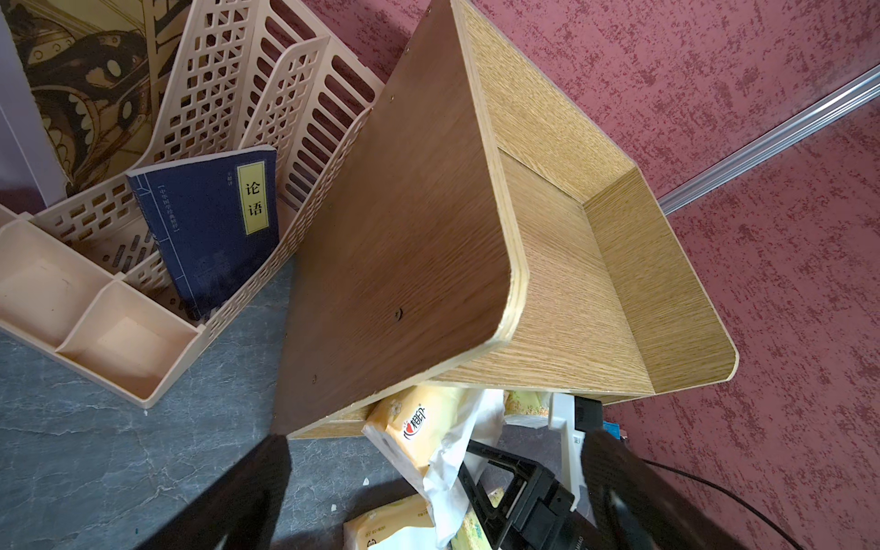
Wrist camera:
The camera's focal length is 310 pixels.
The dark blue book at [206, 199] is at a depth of 32 cm.
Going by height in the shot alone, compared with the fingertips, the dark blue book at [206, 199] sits higher.
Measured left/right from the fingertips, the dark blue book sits 24 cm to the left.
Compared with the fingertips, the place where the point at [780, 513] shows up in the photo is lower.
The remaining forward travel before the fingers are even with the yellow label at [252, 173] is 30 cm.
